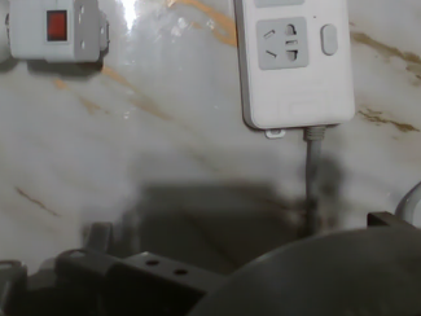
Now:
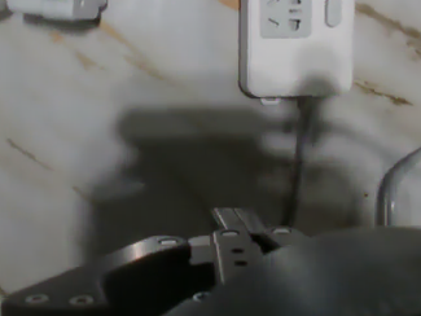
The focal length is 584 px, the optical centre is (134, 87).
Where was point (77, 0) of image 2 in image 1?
[77, 42]
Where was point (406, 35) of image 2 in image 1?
[404, 61]
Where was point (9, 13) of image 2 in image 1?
[14, 63]
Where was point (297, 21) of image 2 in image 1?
[294, 51]
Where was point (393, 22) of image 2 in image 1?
[390, 49]
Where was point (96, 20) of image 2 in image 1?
[98, 64]
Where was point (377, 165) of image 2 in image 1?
[390, 195]
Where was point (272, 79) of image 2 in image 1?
[275, 110]
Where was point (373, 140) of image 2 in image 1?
[384, 168]
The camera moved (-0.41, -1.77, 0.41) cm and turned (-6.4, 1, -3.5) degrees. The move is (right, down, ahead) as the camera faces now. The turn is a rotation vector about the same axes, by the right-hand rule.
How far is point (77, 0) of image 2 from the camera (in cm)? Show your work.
Same point in image 1: (77, 42)
Lens distortion: small
Without the rotation = (77, 42) rotated by (6.4, -1, 3.5) degrees = (71, -28)
Disparity in y = -28 - 0 = -28 px
Pixels from centre = -28 - 87 = -115 px
Depth = (focal length · move down - pixels from centre · move ahead) / disparity = (584 · (-1.77) - (-115) · 0.41) / (-28) = (-1033.68 - (-47.15)) / (-28) = -986.53 / (-28) = 35.2 cm
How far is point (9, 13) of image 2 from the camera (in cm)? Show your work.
Same point in image 1: (14, 63)
Lens distortion: small
Without the rotation = (14, 63) rotated by (6.4, -1, 3.5) degrees = (6, -11)
Disparity in y = -11 - 13 = -24 px
Pixels from centre = -11 - 87 = -98 px
Depth = (focal length · move down - pixels from centre · move ahead) / disparity = (584 · (-1.77) - (-98) · 0.41) / (-24) = (-1033.68 - (-40.18)) / (-24) = -993.5 / (-24) = 41.4 cm
